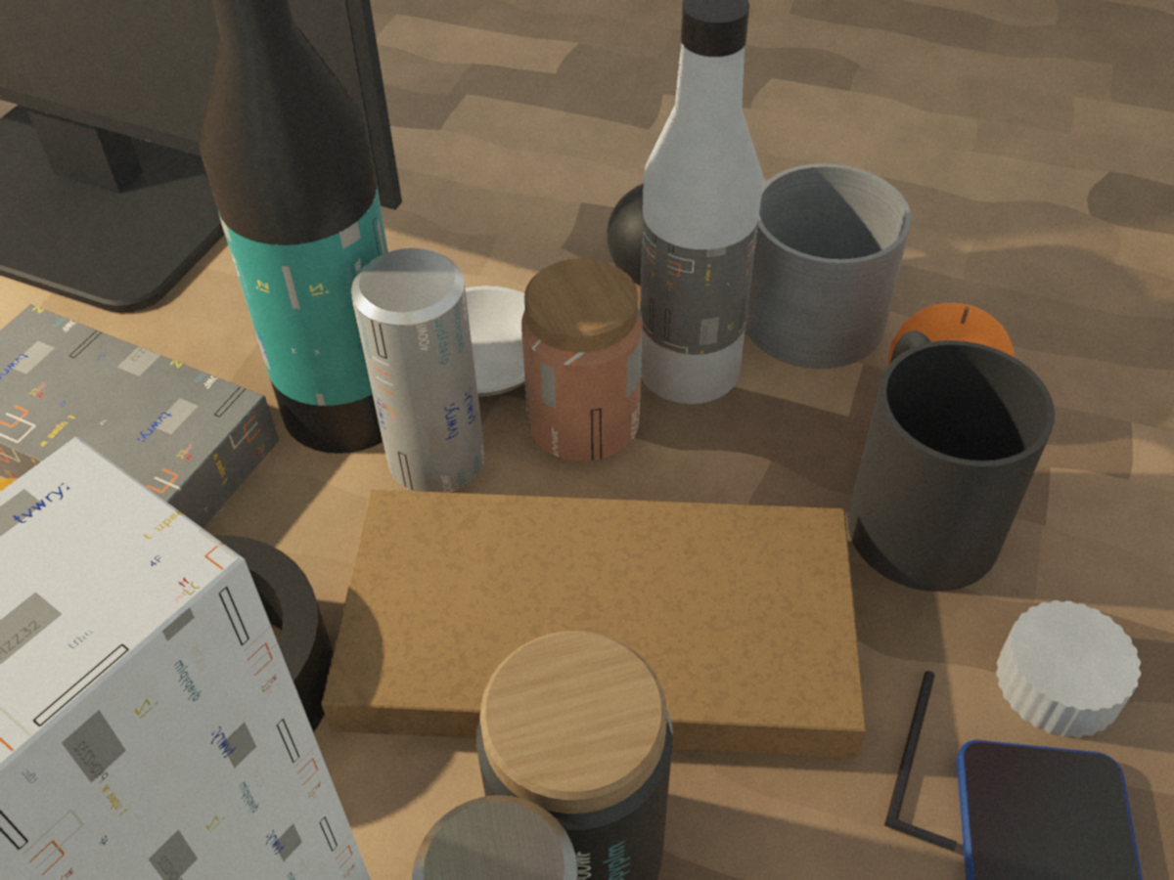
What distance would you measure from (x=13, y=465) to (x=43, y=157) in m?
0.294

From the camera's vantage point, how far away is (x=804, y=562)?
58.7 centimetres

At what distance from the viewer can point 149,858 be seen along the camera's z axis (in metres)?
0.278

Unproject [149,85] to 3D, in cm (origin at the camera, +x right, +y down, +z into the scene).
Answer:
(-25.6, -20.7, 70.6)

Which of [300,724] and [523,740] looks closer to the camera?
[300,724]

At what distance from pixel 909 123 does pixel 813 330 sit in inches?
10.46

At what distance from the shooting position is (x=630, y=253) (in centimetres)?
71.7

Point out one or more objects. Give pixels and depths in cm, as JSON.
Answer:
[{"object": "mug", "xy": [934, 495], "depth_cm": 55.4}, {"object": "hex key", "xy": [906, 771], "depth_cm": 54.1}]

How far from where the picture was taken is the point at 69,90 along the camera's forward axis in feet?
2.423

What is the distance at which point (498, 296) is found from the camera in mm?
727

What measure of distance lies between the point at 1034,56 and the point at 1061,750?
592mm

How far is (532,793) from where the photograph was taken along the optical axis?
0.407 metres

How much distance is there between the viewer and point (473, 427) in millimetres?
629

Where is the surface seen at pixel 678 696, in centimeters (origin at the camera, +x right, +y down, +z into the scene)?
(4.1, 11.5, 54.1)

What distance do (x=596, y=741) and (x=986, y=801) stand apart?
21.2cm

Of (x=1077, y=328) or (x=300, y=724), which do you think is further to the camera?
(x=1077, y=328)

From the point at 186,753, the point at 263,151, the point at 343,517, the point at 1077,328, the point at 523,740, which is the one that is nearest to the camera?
the point at 186,753

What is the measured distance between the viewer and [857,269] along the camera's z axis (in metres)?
0.653
